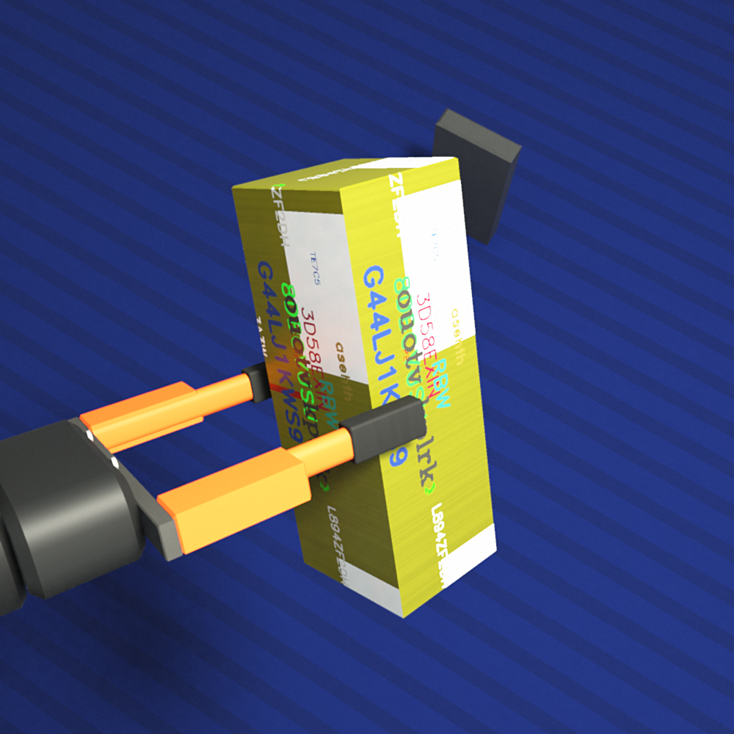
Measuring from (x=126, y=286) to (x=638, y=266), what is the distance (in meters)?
0.871

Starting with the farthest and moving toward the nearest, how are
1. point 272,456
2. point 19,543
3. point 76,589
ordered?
point 76,589, point 272,456, point 19,543

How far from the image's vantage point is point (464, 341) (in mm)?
361

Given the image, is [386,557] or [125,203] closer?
[386,557]

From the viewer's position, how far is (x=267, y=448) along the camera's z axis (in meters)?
1.309

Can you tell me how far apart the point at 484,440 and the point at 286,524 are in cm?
93.0

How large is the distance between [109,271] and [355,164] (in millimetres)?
1135

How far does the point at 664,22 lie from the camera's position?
5.114 ft

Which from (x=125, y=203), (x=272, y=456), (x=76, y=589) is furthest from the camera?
(x=125, y=203)

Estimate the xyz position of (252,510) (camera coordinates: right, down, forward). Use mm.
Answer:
(-40, 50, 287)

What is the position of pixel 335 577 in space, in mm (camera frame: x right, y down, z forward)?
(-15, 102, 399)

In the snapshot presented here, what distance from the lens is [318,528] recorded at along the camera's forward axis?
1.295 feet

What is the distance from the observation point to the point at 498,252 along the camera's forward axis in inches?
55.60

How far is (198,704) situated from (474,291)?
77.4 centimetres

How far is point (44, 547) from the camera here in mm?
267

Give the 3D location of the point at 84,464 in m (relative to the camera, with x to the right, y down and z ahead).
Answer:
(-0.101, 0.035, 0.294)

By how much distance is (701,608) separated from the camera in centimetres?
122.8

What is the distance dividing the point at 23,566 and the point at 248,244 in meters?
0.159

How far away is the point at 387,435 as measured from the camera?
32.5 centimetres

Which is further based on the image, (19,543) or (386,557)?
(386,557)

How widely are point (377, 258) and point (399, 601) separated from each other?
0.153m

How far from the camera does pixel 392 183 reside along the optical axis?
1.037ft

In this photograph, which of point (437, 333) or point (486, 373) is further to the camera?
point (486, 373)
